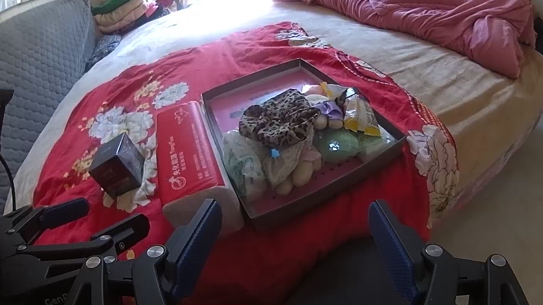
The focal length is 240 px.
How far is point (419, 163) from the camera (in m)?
0.30
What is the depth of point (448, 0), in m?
0.62
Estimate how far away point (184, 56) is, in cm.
68.5
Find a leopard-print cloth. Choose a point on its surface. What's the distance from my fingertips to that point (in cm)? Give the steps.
Where the fingertips would meet: at (299, 204), depth ≈ 12.9 cm
Leopard-print cloth: at (268, 127), depth ≈ 27.5 cm
Ahead = object depth − fingertip depth = 27.5 − 12.9 = 14.6 cm
Right of the fingertips ≈ -3.4 cm
Down from the fingertips ≈ -4.9 cm
Total distance = √(ahead² + right² + down²) = √(14.6² + (-3.4)² + (-4.9)²) = 15.8 cm
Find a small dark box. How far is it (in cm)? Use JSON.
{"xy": [118, 163], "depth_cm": 29.7}
